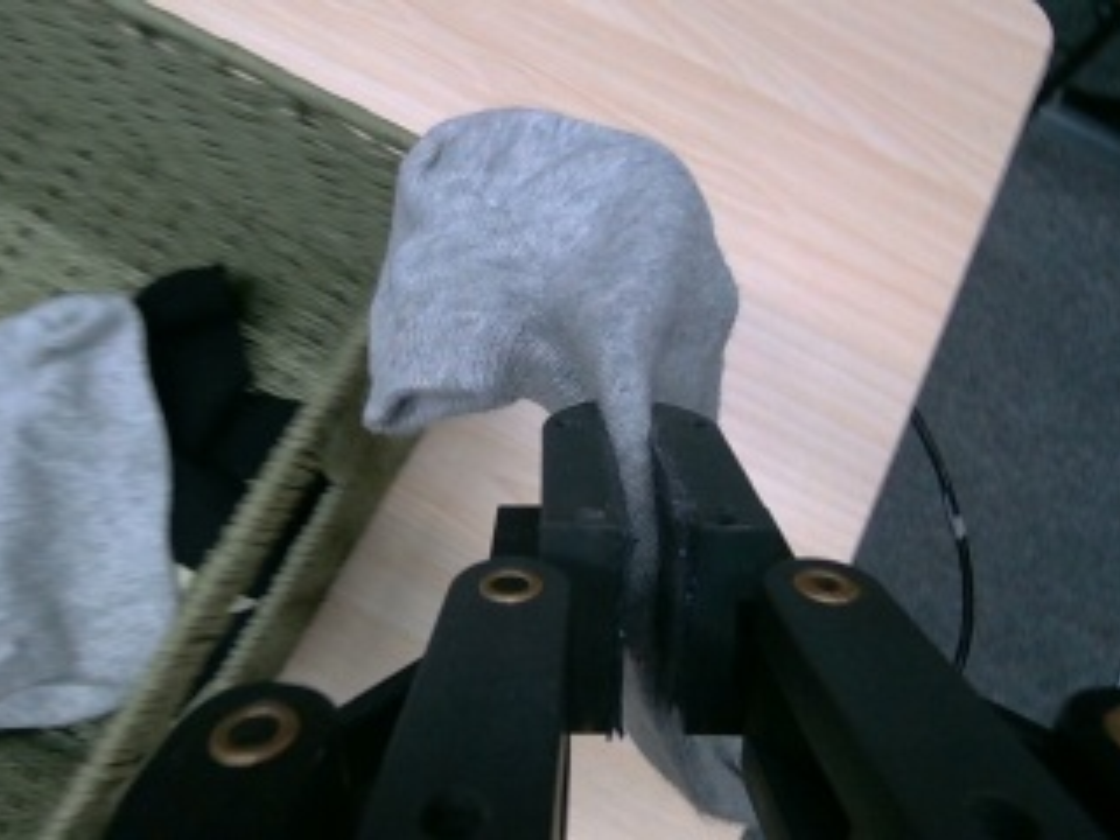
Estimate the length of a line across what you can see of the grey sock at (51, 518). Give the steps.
True span ≈ 13.7 cm
Edge pixels: (46, 303), (56, 723)
Apparent span = √((56 − 46)² + (723 − 303)²) = 420 px
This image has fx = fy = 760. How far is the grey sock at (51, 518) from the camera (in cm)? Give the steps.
Depth = focal length × true span ÷ apparent span = 760 × 13.7 ÷ 420 = 24.8 cm
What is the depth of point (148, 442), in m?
0.27
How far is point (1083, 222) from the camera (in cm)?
110.0
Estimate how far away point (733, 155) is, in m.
0.35
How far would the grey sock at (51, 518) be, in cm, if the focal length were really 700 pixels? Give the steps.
Depth = focal length × true span ÷ apparent span = 700 × 13.7 ÷ 420 = 22.8 cm
